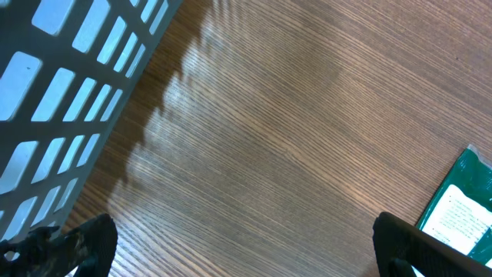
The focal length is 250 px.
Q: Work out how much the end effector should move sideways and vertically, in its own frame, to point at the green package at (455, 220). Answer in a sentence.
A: The alignment correction needed for the green package at (455, 220) in the tool frame is 20.0 cm right and 10.1 cm down.
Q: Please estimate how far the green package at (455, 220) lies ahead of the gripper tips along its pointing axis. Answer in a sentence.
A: Projected onto the approach axis, the distance from the fingertips to the green package at (455, 220) comes to 10.8 cm.
